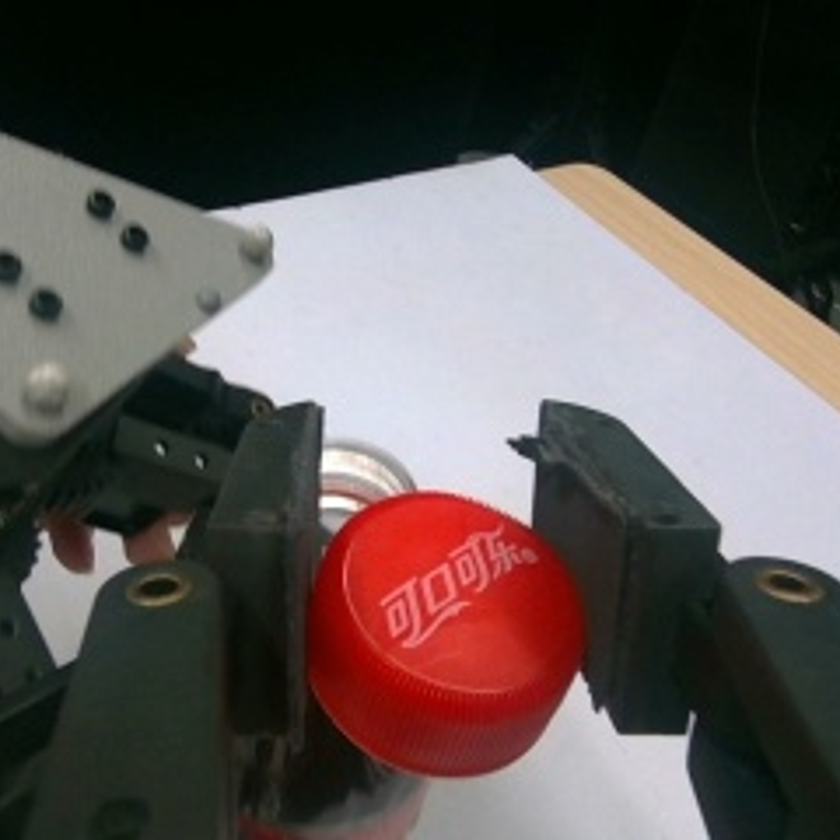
Camera distance of the red cap?
Answer: 0.080 meters, roughly.
Would you mind estimating how wide the red cap is?
Answer: About 0.028 meters, judging by the image.
